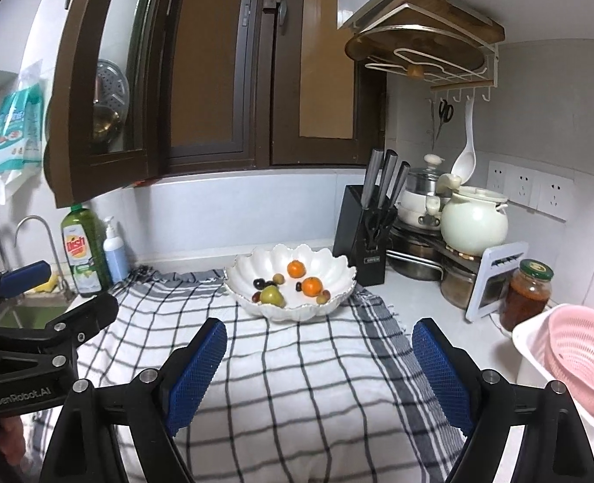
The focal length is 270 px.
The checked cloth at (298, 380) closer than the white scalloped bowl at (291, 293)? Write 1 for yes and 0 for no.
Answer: 1
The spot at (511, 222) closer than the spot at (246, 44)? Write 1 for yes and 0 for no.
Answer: 1
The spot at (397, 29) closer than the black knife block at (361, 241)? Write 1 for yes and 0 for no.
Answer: 1
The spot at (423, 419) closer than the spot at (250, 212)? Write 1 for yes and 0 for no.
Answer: 1
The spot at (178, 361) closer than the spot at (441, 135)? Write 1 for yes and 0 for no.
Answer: 1
